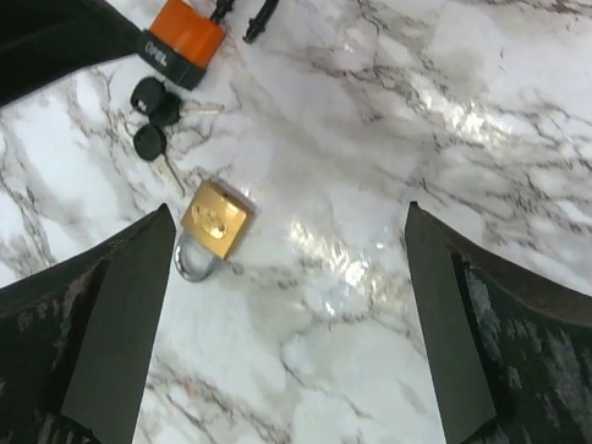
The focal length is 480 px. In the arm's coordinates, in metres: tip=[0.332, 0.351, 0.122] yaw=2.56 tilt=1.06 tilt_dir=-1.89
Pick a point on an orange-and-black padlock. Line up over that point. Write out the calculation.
Orange-and-black padlock: at (180, 42)
Spot straight below the gripper: (382, 223)
Error right in the image ≈ -0.110 m
Error up in the image ≈ 0.105 m
Image right, in the arm's axes = (cos(yaw), sin(yaw)) = (cos(2.56), sin(2.56)) = (-0.836, 0.549)
Image up, in the arm's axes = (-sin(yaw), cos(yaw)) = (-0.549, -0.836)
Move = error right * image right + error up * image up = -0.110 * (-0.836, 0.549) + 0.105 * (-0.549, -0.836) = (0.034, -0.148) m
Goal = tip + move = (0.332, 0.351) + (0.034, -0.148) = (0.366, 0.203) m
Distance to move = sqrt(0.034^2 + (-0.148)^2) = 0.152 m
Lined up already (within 0.02 m)? 0.152 >= 0.02, so no
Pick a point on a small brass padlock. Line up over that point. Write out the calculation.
Small brass padlock: at (215, 218)
Spot straight below the gripper: (382, 223)
Error right in the image ≈ -0.093 m
Error up in the image ≈ 0.003 m
Image right, in the arm's axes = (cos(yaw), sin(yaw)) = (cos(2.56), sin(2.56)) = (-0.836, 0.549)
Image up, in the arm's axes = (-sin(yaw), cos(yaw)) = (-0.549, -0.836)
Move = error right * image right + error up * image up = -0.093 * (-0.836, 0.549) + 0.003 * (-0.549, -0.836) = (0.076, -0.054) m
Goal = tip + move = (0.332, 0.351) + (0.076, -0.054) = (0.408, 0.297) m
Distance to move = sqrt(0.076^2 + (-0.054)^2) = 0.093 m
Lined up already (within 0.02 m)? 0.093 >= 0.02, so no
